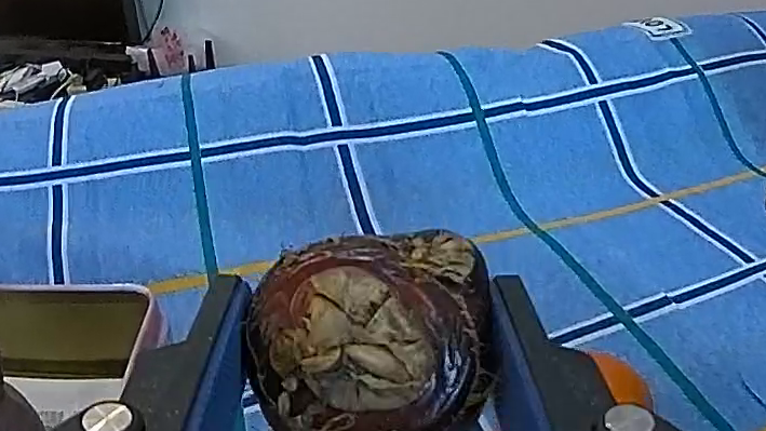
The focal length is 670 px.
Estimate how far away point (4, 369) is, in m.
0.23
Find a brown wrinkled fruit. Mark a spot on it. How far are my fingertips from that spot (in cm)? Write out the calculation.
Where the fingertips would meet: pixel (360, 295), depth ≈ 13.1 cm
Brown wrinkled fruit: pixel (368, 335), depth ≈ 9.7 cm
Ahead = object depth - fingertip depth = 9.7 - 13.1 = -3.4 cm
Right of the fingertips ≈ 0.1 cm
Down from the fingertips ≈ -0.3 cm
Total distance = sqrt(ahead^2 + right^2 + down^2) = sqrt((-3.4)^2 + 0.1^2 + (-0.3)^2) = 3.4 cm
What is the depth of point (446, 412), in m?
0.10
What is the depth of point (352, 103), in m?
0.36
